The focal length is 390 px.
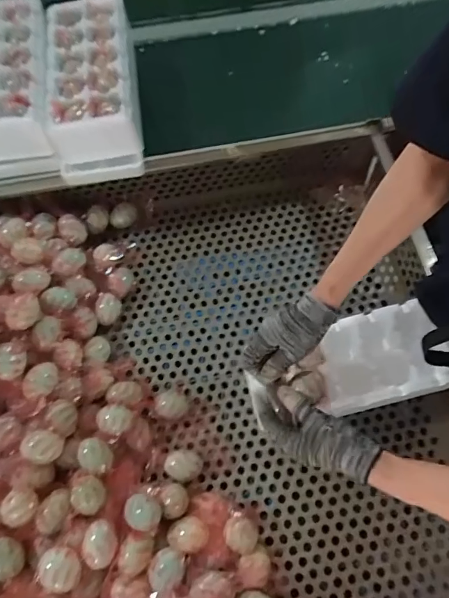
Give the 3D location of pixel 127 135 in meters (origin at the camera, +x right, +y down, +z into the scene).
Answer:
(-0.153, -0.257, 0.612)

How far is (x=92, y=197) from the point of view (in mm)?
751

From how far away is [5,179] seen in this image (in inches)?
25.80

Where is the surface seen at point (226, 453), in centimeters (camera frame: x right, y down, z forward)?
(0.4, 25.8, 65.2)

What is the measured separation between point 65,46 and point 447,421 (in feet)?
2.914

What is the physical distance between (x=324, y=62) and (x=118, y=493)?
880 millimetres

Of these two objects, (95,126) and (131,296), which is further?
(131,296)

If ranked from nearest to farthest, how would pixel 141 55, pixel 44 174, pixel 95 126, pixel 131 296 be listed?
1. pixel 95 126
2. pixel 44 174
3. pixel 131 296
4. pixel 141 55

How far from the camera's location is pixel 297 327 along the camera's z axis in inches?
18.04

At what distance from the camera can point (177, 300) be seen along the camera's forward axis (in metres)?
0.745

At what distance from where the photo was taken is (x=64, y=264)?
2.157 feet

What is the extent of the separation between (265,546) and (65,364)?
1.381 feet

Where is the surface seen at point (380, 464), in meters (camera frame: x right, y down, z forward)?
(0.160, 0.170, 0.397)

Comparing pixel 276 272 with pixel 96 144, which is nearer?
pixel 96 144

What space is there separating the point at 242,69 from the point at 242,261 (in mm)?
501

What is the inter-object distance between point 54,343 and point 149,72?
682 millimetres

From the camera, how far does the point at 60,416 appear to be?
58.3 cm

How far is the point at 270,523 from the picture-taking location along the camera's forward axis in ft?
1.999

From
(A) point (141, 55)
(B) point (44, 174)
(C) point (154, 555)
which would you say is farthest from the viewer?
(A) point (141, 55)

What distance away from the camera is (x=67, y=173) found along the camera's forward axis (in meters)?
0.626

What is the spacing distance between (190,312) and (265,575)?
427 millimetres

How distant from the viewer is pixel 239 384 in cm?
69.2

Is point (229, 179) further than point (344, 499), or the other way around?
point (229, 179)
